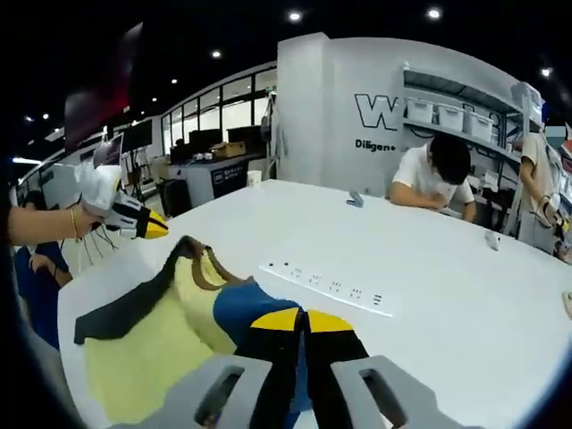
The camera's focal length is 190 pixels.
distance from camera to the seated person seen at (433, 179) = 74 centimetres
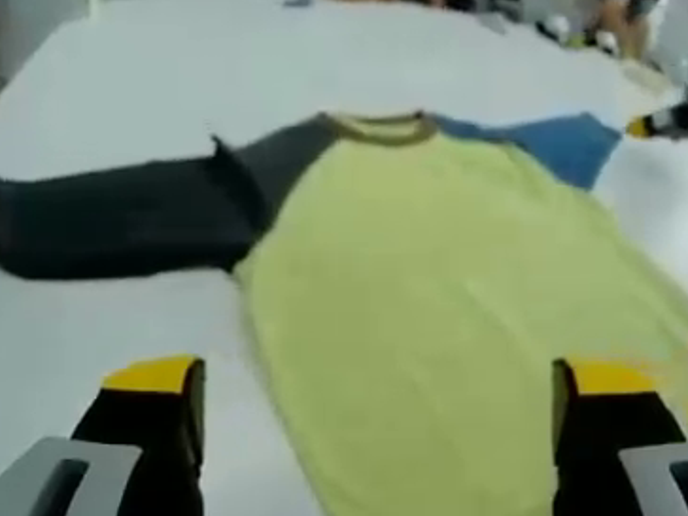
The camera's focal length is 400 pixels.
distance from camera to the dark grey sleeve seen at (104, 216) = 25 centimetres
